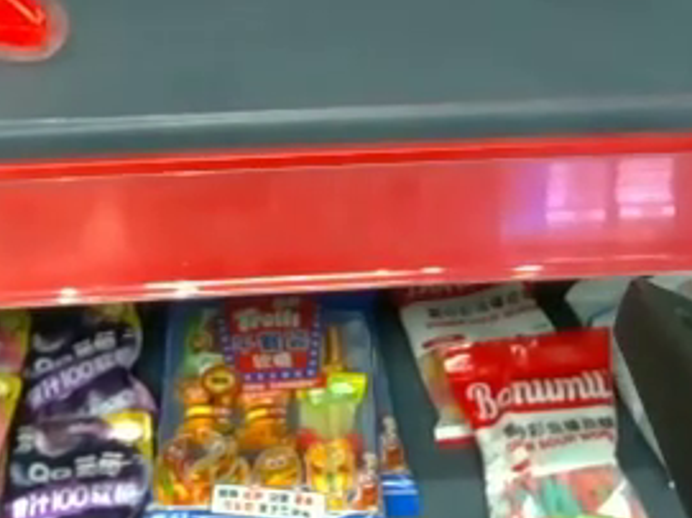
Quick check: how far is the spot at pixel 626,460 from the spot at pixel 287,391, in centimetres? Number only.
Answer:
21.2
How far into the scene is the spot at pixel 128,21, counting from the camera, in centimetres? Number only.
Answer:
22.4
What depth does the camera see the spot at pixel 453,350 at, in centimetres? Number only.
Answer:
54.6
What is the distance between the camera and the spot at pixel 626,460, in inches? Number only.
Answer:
20.8
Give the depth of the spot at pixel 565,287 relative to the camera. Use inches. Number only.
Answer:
24.2
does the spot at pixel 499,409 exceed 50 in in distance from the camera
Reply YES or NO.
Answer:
NO
